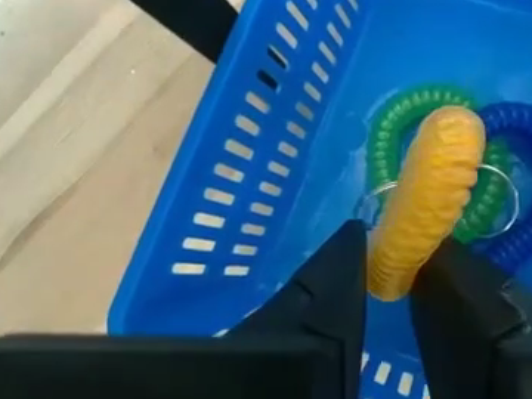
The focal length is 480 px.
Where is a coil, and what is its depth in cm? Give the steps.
Position in the image: (398, 257)
Edges: (373, 297), (471, 111)
Apparent span = √((471 − 373)² + (297 − 111)²) = 210 px
Physical span ≈ 4.1 cm
Distance = focal length × physical span ÷ apparent span = 480 × 4.1 ÷ 210 = 9.4 cm
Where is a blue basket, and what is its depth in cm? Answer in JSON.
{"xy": [306, 110], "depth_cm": 16.0}
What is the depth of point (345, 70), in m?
0.171
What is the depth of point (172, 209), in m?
0.116
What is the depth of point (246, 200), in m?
0.144
